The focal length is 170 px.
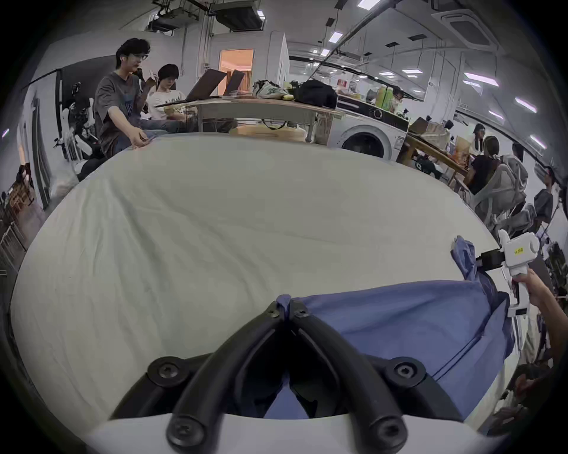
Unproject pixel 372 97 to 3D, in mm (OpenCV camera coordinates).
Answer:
(635, -941, 866)

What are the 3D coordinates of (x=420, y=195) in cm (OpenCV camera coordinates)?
(52.5, -12.5, 50.2)

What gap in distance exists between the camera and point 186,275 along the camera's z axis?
18.5 centimetres

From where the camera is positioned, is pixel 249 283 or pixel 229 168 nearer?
pixel 249 283

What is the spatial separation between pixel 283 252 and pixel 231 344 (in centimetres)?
17.5

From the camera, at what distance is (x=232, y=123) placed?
1.31 m

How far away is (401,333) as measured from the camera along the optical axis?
0.471 feet

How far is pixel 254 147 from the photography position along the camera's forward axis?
56.6 centimetres

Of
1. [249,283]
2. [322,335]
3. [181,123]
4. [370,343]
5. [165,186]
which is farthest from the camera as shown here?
[181,123]

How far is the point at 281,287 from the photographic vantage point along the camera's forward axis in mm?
198

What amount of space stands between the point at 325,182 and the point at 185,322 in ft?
1.35

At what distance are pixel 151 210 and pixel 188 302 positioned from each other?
0.674ft

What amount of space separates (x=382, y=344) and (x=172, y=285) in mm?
255

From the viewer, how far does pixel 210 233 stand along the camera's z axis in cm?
24.2

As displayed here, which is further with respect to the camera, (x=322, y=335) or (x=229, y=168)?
(x=229, y=168)

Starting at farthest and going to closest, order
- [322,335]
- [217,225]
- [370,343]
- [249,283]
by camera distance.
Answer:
1. [217,225]
2. [249,283]
3. [370,343]
4. [322,335]

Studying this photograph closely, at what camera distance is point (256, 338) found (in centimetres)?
7.0

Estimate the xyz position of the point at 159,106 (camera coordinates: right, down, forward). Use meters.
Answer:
(-0.701, -0.681, 0.606)

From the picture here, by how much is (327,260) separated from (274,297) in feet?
0.31

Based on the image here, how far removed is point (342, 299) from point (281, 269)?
0.09 meters

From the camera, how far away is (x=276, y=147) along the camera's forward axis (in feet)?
1.94

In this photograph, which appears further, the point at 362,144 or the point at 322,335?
the point at 362,144

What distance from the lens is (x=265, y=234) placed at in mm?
257
